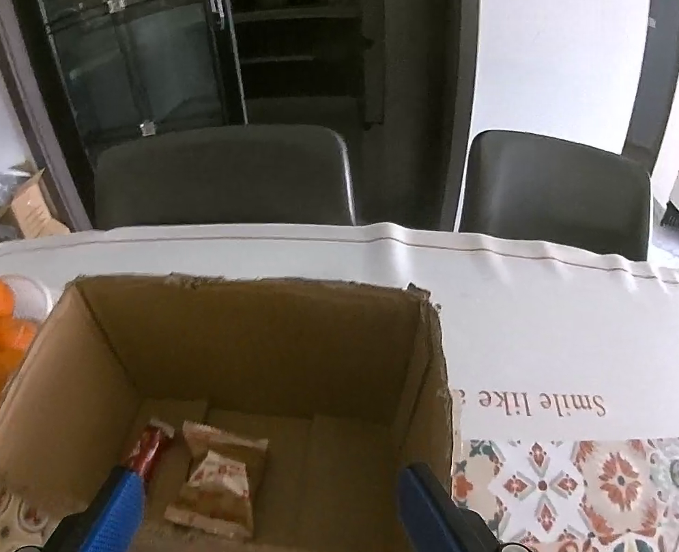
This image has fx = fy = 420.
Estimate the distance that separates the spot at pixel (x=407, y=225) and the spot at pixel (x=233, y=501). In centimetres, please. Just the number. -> 161.2
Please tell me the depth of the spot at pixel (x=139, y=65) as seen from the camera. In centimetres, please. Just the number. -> 121.2
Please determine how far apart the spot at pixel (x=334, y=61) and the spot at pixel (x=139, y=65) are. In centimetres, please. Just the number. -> 67.7
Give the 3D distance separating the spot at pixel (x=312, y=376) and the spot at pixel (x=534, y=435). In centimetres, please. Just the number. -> 21.0
